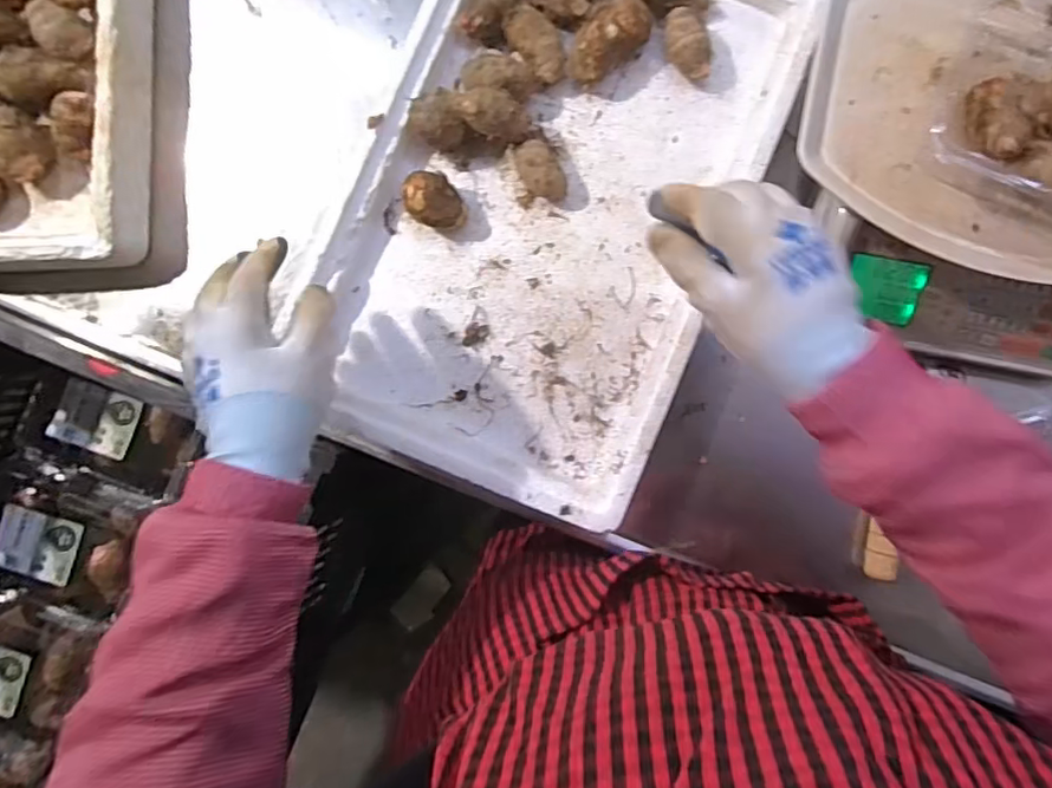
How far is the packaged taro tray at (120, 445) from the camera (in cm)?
66.1
